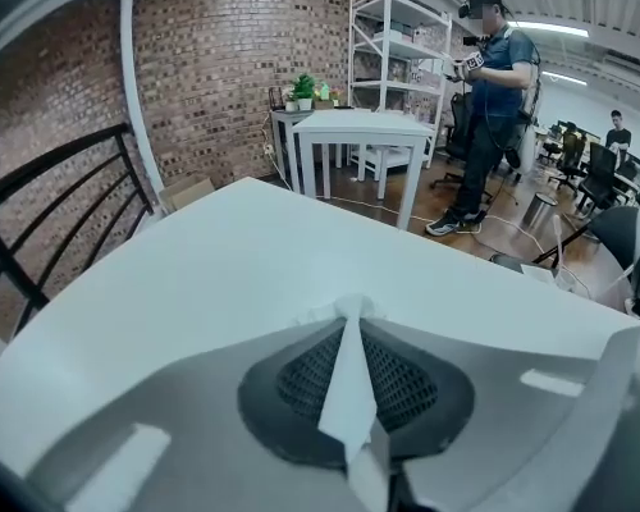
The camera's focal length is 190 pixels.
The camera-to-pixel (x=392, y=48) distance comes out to 1.2 m.
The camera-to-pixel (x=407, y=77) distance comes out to 1.7 m.
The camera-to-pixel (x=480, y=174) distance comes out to 1.0 m.
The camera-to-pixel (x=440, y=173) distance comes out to 2.1 m.
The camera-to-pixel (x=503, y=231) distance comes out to 1.2 m.
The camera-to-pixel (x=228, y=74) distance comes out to 1.2 m.
